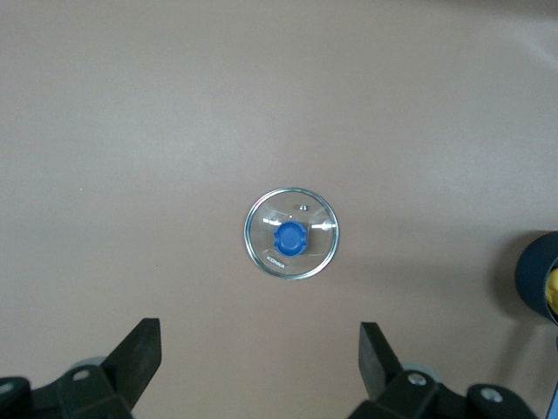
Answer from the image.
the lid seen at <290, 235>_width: 17 cm
